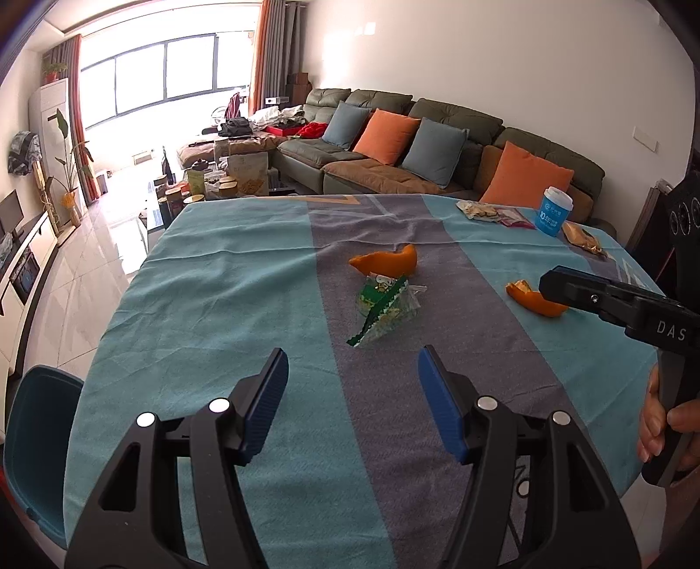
Q: What's the z-distance of the surface at 577,323 from the camera (centimeters)?
A: ~21.4 cm
Q: the depth at the surface at 453,108 (centimeters)?
A: ~146.9 cm
Q: I'd like the distance from the camera to the surface at 300,500. (Unit: centimeters)
A: ~9.9 cm
Q: Relative to the surface at 309,348, how far back does the surface at 443,119 sit (centimeters)?
A: ~132.8 cm
Q: What distance is the surface at 157,321 from the camera at (centimeters)?
A: ~16.8 cm
Q: From this vantage point, how far off is the surface at 336,386 (centimeters)?
A: ~15.4 cm
Q: What's the length of the vector from the surface at 157,321 to the surface at 453,108 (centimeters)?
A: ~197.2 cm
